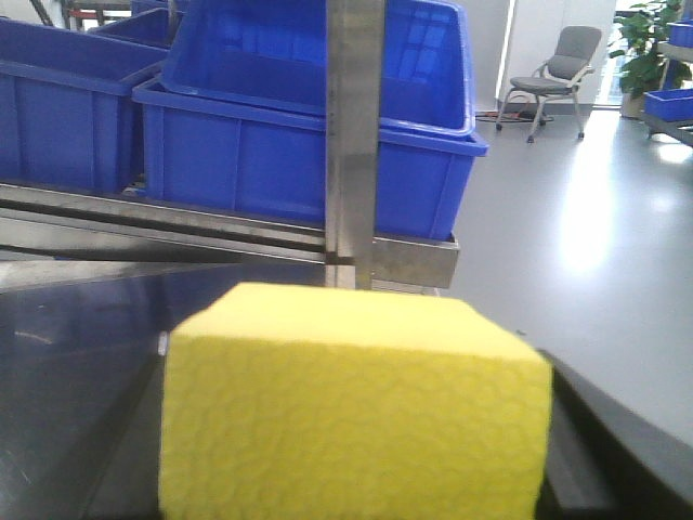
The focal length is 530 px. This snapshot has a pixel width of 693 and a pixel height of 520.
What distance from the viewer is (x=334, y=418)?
0.077 m

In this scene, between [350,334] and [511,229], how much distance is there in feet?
8.993

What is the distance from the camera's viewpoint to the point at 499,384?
0.077 m

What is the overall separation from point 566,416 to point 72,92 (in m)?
0.754

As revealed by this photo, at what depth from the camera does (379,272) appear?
2.475 feet

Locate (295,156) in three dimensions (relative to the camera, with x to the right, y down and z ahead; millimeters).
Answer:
(-68, -114, 711)

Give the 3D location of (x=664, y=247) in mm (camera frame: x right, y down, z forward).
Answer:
(1490, 24, 2533)

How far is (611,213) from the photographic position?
289.3cm

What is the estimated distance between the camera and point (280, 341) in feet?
0.243

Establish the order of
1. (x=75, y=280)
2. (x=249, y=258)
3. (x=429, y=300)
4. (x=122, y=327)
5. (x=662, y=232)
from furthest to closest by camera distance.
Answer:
(x=662, y=232) > (x=249, y=258) > (x=75, y=280) > (x=122, y=327) > (x=429, y=300)

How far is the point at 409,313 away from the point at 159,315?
0.528m

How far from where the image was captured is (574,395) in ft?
0.303

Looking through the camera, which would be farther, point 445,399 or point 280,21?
point 280,21

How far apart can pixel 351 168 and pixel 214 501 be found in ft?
1.892

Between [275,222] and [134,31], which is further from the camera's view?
[134,31]

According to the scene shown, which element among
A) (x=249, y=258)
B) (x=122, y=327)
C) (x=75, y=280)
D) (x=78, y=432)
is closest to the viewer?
(x=78, y=432)

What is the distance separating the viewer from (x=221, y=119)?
69.1cm

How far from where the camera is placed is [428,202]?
2.395 ft

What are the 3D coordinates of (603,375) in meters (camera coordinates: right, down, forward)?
(0.811, 0.420, 1.702)

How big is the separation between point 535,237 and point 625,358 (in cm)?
91.2

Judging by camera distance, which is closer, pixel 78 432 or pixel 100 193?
pixel 78 432

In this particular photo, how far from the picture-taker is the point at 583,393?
9.2cm

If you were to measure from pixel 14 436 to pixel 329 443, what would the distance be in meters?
0.445
